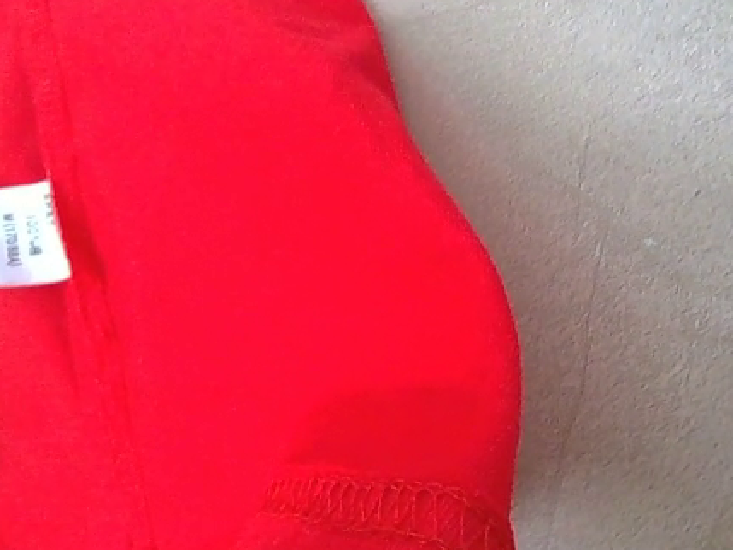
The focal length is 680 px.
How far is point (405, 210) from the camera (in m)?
0.126
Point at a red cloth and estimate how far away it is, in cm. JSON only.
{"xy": [248, 424], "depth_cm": 15.1}
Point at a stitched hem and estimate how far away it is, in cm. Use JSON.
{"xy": [424, 513], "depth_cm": 7.1}
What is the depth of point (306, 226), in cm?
14.1
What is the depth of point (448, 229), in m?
0.120
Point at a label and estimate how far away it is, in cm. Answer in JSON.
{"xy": [14, 248], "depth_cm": 18.0}
